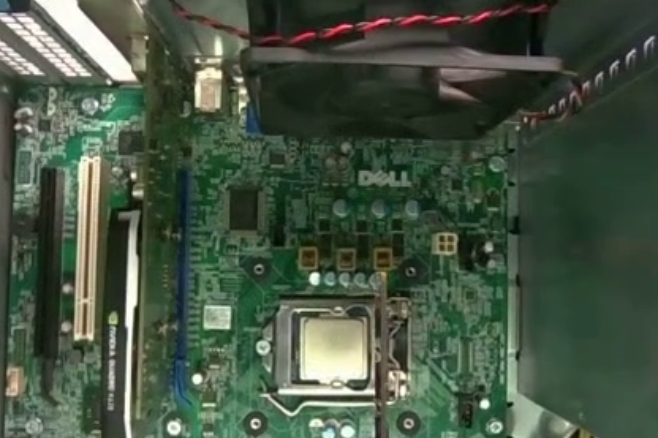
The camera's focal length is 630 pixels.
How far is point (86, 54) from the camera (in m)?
0.264
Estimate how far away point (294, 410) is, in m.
0.306
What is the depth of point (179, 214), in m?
0.285
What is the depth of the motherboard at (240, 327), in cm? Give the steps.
Actual size ≈ 24.4 cm
Edge pixels: (8, 313), (507, 345)
Size in pixels = √((507 - 8)² + (345 - 313)²) = 500 px
Depth = focal length · actual size / size in pixels = 630 · 24.4 / 500 = 30.7 cm
